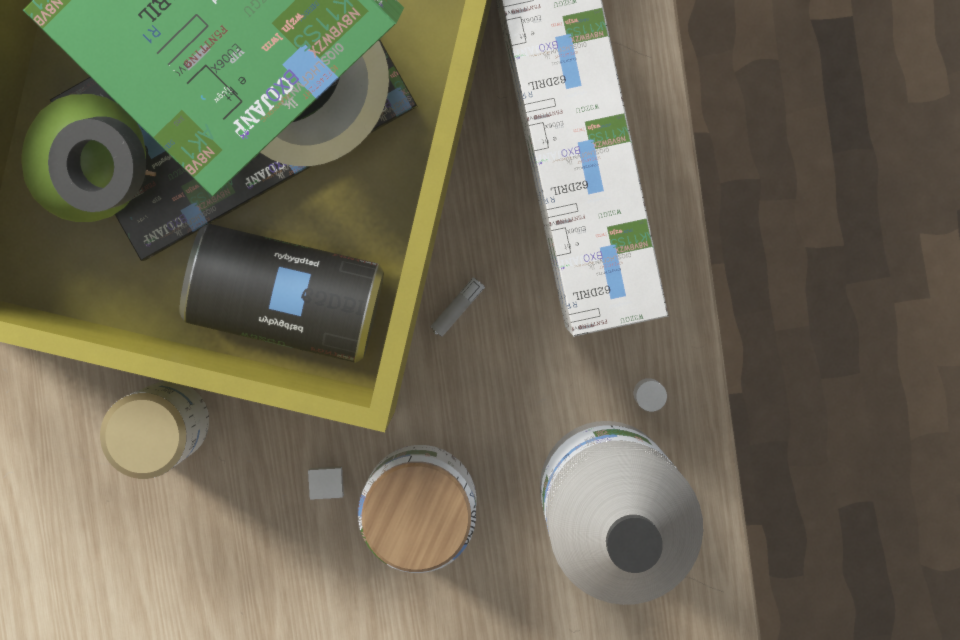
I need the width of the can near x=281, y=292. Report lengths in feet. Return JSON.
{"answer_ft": 0.2}
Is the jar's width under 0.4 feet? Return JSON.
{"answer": true}
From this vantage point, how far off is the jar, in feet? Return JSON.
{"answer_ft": 5.0}
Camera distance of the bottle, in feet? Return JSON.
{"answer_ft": 4.4}
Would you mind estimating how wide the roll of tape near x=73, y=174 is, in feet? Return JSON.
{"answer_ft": 0.2}
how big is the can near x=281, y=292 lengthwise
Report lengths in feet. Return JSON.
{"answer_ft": 0.4}
